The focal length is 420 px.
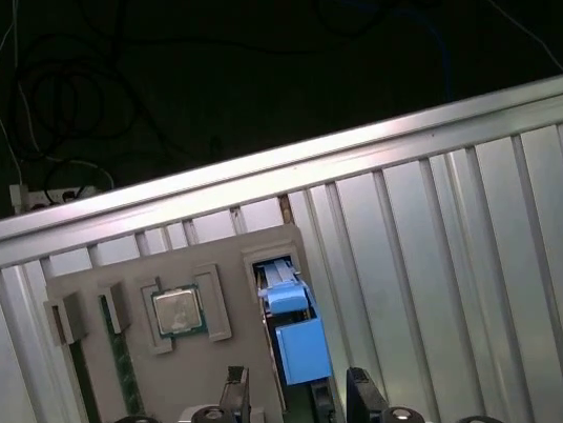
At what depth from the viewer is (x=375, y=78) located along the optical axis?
117.9 cm

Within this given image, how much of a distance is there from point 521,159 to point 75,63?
3.797 ft

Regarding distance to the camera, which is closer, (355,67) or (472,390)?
(472,390)

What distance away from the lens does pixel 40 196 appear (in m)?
1.135

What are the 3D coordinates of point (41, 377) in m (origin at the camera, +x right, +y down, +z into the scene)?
(-0.197, 0.136, 0.330)

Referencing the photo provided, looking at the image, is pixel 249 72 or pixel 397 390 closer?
pixel 397 390

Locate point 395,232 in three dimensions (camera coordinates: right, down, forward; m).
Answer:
(0.094, 0.017, 0.344)

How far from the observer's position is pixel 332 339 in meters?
0.341

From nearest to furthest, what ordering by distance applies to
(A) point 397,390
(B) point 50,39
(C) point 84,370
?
(C) point 84,370 < (A) point 397,390 < (B) point 50,39

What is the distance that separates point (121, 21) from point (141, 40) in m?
0.074

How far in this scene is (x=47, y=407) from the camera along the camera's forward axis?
0.331m

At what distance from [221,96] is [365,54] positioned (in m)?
0.419

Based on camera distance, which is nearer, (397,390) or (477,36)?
(397,390)

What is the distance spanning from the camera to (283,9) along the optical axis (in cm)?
115.7

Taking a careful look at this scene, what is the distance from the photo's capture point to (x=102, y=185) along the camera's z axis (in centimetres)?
114.5

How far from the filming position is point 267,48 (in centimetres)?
115.8

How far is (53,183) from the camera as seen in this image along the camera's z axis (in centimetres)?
114.1

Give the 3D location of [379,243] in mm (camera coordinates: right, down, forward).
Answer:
(81, 26, 343)

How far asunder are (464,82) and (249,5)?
0.643 meters

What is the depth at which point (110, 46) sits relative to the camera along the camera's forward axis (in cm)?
113.7

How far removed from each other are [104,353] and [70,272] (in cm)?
7.0

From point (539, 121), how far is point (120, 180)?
40.89 inches

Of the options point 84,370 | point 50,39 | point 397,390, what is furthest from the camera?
point 50,39
